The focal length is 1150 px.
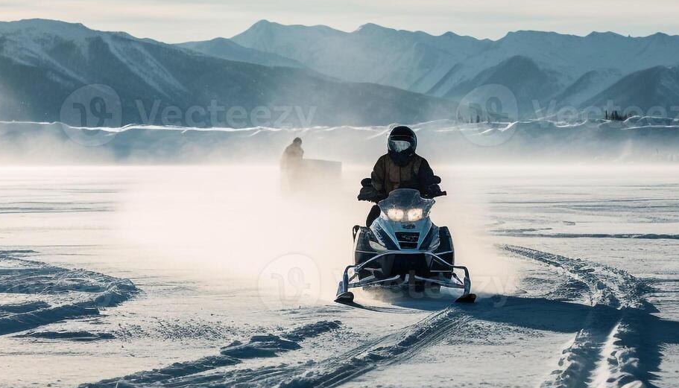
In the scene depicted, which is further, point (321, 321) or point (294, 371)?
point (321, 321)

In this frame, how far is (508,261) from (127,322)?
773cm

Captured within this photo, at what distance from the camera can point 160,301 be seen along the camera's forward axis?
13.0 m

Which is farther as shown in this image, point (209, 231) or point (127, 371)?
point (209, 231)

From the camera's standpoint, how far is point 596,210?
103ft

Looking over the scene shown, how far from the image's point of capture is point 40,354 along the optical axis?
947 cm

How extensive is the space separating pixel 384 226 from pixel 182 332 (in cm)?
331

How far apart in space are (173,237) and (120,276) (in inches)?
290

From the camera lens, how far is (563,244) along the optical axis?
66.4 feet

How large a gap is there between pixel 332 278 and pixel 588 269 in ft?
11.8

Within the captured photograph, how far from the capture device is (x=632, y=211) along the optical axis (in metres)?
30.4

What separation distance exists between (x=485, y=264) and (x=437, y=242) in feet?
13.0

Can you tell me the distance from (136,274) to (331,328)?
593cm

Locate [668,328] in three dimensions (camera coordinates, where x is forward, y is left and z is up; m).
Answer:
(10.33, -2.99, -1.23)

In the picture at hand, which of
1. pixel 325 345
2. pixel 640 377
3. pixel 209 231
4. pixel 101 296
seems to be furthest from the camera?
pixel 209 231

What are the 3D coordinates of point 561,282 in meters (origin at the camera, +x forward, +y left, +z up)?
(14.37, -2.80, -1.12)

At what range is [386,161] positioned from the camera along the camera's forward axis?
13965mm

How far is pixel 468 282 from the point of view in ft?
41.0

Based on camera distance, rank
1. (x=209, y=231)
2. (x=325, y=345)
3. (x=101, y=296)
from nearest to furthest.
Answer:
(x=325, y=345), (x=101, y=296), (x=209, y=231)

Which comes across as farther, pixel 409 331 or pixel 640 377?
pixel 409 331

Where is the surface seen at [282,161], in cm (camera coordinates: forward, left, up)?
(3323, 161, 95)

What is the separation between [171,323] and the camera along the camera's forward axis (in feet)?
36.6

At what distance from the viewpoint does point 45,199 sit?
40.2m
